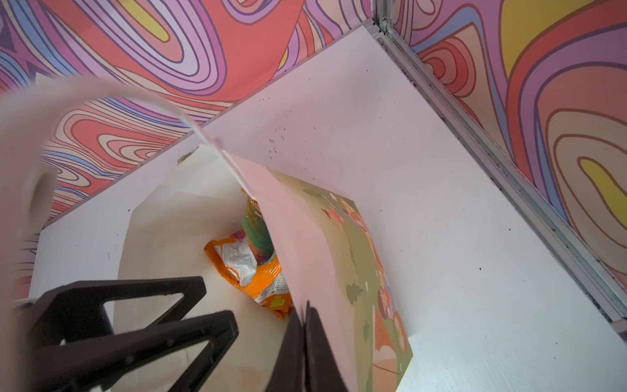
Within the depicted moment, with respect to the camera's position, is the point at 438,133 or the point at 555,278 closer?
the point at 555,278

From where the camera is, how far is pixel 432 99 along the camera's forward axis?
429 millimetres

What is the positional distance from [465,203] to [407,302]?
0.167 metres

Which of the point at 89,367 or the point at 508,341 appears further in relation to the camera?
the point at 508,341

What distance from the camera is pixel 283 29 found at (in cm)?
50.6

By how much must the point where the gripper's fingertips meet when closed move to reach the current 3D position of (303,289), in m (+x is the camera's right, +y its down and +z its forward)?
(0.002, -0.012, 0.001)

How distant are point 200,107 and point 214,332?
602 mm

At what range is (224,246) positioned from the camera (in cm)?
26.6

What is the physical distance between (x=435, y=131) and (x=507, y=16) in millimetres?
153

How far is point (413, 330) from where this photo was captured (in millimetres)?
308

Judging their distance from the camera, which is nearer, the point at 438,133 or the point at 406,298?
the point at 406,298

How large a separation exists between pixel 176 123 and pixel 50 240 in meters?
0.527

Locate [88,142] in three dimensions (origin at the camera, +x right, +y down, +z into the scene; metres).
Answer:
(-0.553, -0.129, 0.569)

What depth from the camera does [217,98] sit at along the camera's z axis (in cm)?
58.6

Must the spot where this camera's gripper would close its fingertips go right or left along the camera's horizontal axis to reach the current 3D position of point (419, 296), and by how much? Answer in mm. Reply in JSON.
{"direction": "right", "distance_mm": 173}

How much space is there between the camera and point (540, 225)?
31.7cm

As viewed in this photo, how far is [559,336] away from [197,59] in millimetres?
744

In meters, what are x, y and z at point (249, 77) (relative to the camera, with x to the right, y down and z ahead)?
(-0.134, -0.286, 0.568)

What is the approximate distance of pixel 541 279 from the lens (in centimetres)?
28.0

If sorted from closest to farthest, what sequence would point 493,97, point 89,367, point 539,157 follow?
1. point 89,367
2. point 539,157
3. point 493,97

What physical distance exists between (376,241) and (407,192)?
0.093m

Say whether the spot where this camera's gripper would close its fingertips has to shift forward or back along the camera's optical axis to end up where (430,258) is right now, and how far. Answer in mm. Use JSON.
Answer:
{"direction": "forward", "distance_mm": 233}

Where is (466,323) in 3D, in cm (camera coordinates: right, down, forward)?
(22.0, 16.0, 29.1)

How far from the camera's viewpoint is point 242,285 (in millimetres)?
261

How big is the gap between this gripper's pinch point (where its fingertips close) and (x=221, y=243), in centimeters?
19.7

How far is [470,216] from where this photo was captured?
12.88 inches

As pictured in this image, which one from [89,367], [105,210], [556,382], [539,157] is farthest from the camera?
[105,210]
